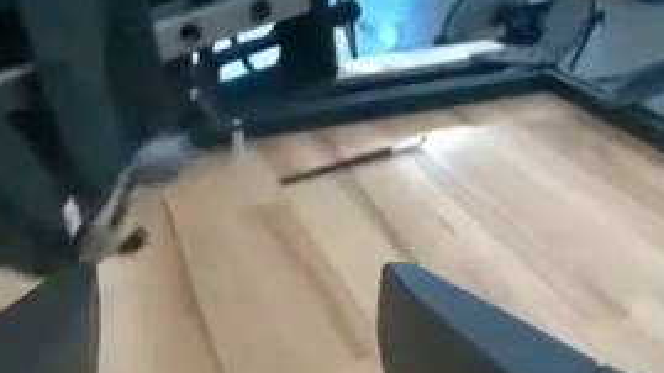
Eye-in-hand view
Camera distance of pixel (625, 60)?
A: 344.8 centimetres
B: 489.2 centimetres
A
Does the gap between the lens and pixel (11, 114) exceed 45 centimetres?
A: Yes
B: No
B
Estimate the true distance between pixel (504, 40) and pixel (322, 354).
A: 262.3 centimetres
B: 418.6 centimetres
A
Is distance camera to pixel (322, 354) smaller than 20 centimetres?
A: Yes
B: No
B
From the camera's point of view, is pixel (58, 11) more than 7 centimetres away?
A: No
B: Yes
B
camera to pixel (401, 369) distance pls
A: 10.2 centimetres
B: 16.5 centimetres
A
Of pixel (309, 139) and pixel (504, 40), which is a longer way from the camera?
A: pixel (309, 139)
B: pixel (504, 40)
B
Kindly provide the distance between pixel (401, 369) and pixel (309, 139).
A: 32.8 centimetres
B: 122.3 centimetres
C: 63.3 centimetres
C
